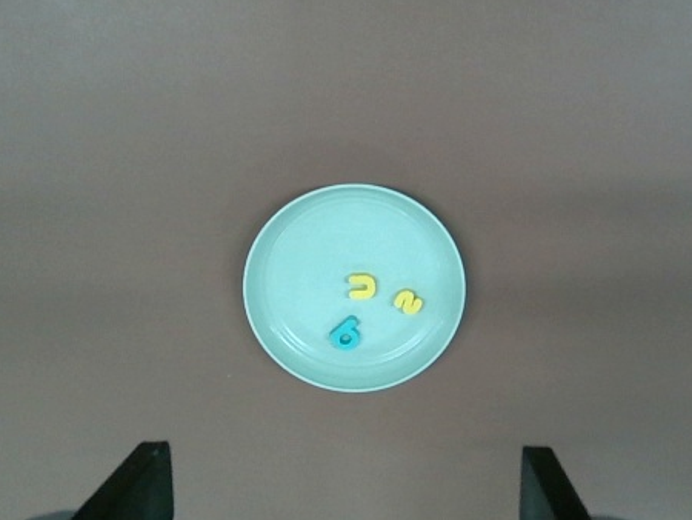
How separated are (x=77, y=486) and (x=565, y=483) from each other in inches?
25.28

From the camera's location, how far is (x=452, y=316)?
0.543 metres

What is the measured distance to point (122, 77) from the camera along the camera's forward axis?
1.689 feet

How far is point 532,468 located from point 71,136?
51.3 centimetres

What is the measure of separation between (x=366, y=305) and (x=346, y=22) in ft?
0.825

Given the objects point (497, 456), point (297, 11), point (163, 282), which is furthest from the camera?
point (497, 456)

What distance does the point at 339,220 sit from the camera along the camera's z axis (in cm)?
53.6

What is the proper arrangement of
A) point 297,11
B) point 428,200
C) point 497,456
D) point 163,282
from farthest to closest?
point 497,456 > point 163,282 > point 428,200 > point 297,11

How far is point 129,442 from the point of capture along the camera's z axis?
0.626 m

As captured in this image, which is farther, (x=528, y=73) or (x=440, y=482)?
(x=440, y=482)

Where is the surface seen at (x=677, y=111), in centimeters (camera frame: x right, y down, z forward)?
(29.1, -13.0, 49.6)

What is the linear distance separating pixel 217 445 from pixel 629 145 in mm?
494

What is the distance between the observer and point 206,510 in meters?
0.649

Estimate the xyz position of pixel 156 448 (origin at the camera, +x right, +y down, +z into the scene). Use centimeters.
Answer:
(-4.5, 4.5, 14.7)

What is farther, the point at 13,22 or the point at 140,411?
the point at 140,411

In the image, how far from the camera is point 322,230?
541mm

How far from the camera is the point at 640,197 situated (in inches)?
20.49

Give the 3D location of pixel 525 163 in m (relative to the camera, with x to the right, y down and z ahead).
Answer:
(0.160, -0.086, 0.517)

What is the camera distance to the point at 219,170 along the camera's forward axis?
534 millimetres

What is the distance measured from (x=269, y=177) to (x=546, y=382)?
0.334m

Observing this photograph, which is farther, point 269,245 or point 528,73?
point 269,245

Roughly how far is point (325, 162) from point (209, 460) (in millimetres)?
333

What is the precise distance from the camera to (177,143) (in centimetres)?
52.9
